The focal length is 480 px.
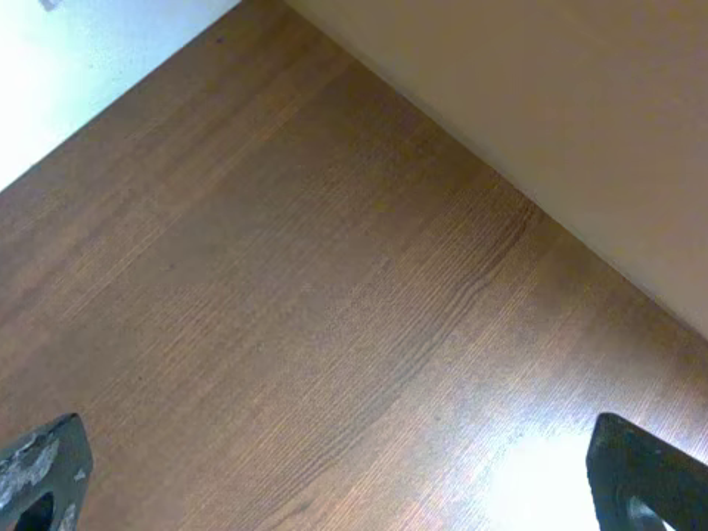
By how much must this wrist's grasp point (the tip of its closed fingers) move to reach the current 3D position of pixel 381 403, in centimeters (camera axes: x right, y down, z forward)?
(2.7, 9.3, 34.8)

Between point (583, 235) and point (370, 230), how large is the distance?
0.727 ft

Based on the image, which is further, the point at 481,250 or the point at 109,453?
the point at 481,250

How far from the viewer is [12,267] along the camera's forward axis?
44.5 cm

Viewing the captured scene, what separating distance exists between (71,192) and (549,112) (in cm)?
45.9

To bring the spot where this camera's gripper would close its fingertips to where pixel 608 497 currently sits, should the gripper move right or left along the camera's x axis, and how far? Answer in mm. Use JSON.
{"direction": "right", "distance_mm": 47}

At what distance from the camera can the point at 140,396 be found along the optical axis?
1.394 feet

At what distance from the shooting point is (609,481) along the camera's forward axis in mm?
83

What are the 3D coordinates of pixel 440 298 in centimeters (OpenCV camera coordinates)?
(8.5, 3.3, 47.7)

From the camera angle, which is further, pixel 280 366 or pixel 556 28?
pixel 280 366

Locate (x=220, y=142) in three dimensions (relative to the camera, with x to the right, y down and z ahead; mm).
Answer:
(-141, -130, 501)

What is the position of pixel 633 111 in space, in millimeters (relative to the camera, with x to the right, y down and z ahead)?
(209, -115, 359)

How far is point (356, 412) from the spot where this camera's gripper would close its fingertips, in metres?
0.36

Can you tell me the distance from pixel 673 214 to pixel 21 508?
18.32 inches

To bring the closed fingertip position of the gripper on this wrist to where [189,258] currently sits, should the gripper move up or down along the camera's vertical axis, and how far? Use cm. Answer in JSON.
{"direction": "up", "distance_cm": 4.1}

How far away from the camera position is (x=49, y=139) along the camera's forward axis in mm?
468

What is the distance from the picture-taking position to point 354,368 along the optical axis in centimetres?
45.0

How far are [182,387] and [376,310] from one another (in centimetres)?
19.4

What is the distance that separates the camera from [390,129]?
0.53 m

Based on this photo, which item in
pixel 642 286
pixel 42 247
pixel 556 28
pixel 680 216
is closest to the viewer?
pixel 556 28

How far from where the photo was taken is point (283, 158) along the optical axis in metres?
0.50

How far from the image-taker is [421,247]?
490 mm

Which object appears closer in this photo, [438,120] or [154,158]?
[154,158]

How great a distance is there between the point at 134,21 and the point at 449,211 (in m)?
0.36

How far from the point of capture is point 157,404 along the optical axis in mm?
424

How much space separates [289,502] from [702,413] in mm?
404

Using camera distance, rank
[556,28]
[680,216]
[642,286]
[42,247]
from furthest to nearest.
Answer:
[642,286] → [42,247] → [680,216] → [556,28]
